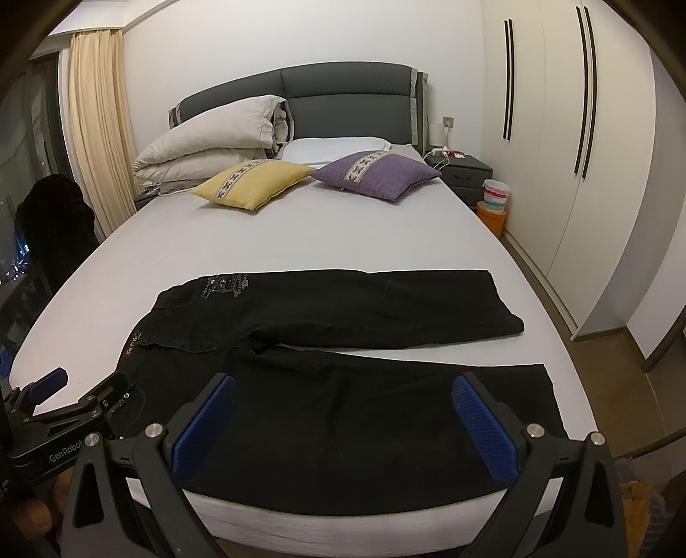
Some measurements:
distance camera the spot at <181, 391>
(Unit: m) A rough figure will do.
It's roughly 0.31 metres from the lens.
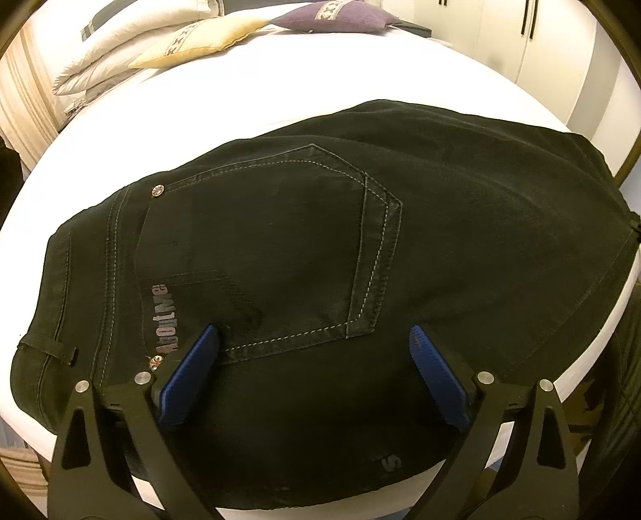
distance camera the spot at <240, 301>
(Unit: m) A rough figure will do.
It's roughly 0.12 metres from the lens.
